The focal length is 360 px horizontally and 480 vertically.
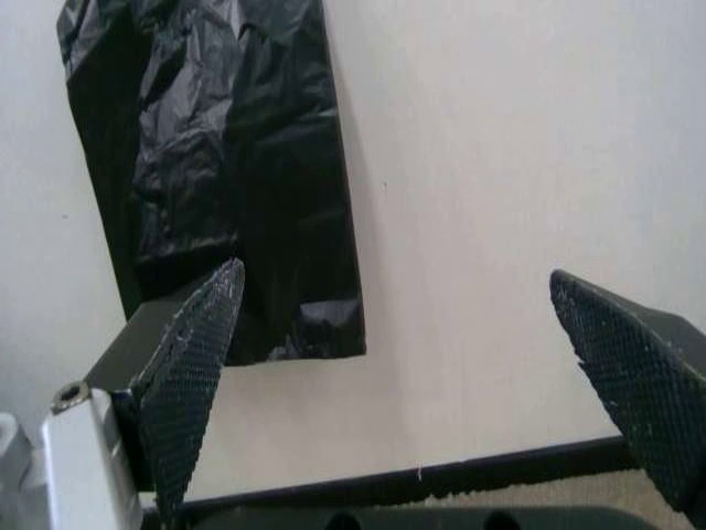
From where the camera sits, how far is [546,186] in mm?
505

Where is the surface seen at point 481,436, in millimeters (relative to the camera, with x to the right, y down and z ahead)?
(230, 220, 623)

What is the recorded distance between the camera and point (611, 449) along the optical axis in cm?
61.3

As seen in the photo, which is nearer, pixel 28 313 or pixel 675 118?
pixel 675 118

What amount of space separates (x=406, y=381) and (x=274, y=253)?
0.30 metres

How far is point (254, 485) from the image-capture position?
67.6 cm

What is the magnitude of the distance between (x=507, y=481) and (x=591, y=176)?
1.353ft

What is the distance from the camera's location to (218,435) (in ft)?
2.13

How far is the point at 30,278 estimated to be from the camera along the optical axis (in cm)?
58.2

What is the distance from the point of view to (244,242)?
1.425 feet

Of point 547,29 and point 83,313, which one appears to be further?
point 83,313

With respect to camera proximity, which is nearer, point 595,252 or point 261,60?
point 261,60

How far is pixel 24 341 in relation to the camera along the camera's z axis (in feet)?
2.02

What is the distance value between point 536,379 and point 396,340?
0.784 ft

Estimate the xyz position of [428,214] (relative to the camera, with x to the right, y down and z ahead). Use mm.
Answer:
(115, -59, 524)

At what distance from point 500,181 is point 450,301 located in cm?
15.2

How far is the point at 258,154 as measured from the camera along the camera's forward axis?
0.41 metres

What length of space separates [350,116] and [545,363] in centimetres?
42.9

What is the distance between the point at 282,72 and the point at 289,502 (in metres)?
0.56

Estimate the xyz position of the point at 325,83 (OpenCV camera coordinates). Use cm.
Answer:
(-2.6, -14.8, 38.2)

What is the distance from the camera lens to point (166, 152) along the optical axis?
447 mm
